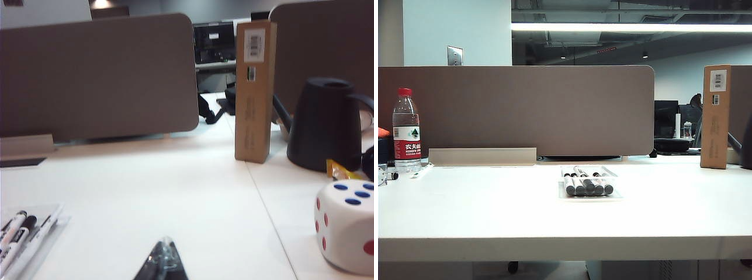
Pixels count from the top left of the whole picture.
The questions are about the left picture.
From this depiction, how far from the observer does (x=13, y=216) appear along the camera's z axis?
1.535 feet

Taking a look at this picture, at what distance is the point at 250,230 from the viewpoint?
1.258ft

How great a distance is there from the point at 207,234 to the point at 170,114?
43.9 cm

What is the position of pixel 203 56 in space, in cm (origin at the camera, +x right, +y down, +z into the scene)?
(16.5, -107.4, 346.2)

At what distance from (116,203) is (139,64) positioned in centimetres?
38.9

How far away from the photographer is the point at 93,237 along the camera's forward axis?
1.303 ft

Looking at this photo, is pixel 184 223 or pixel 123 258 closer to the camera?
pixel 123 258

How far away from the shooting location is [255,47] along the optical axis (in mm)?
517

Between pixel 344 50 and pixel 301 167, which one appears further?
pixel 344 50

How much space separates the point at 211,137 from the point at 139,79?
26.0 centimetres

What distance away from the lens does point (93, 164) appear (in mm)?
658

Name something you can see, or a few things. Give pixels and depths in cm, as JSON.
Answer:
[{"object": "cardboard box", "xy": [254, 90], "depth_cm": 54.8}, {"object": "markers", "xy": [14, 232], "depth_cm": 39.0}]

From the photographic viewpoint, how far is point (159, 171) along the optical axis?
590mm

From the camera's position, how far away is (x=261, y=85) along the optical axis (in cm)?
53.8

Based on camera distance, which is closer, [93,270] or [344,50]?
[93,270]

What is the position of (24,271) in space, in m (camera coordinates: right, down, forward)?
(-0.211, 0.168, 0.336)

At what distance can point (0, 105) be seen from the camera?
0.749m

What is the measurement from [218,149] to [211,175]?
0.143 meters
